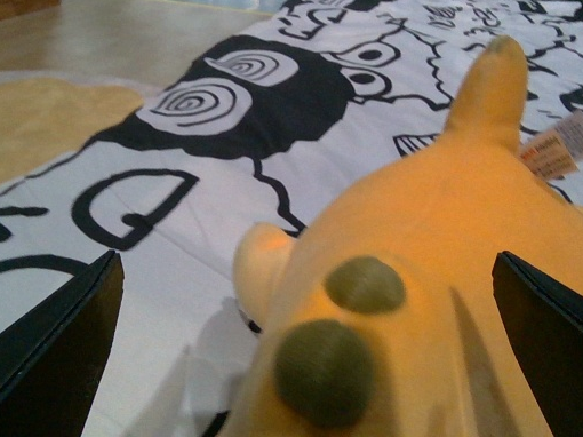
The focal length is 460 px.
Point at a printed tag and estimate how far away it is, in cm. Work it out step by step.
Pixel: (550, 153)
Endpoints: (550, 128), (576, 169)
Apparent size = sqrt((576 - 550)^2 + (169 - 128)^2) = 49 px
Physical size ≈ 2.1 cm
Depth = focal length * physical size / apparent size = 460 * 2.1 / 49 = 19.7 cm
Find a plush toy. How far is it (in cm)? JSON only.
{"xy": [383, 340], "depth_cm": 10.5}
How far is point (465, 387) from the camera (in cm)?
11.2
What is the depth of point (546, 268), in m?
0.15
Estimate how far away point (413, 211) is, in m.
0.16
